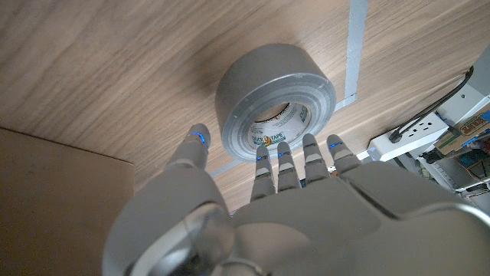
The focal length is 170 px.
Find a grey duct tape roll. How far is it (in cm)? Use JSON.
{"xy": [274, 77], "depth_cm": 14.9}
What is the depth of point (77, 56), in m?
0.14
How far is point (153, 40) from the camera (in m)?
0.14
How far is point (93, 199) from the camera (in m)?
0.20
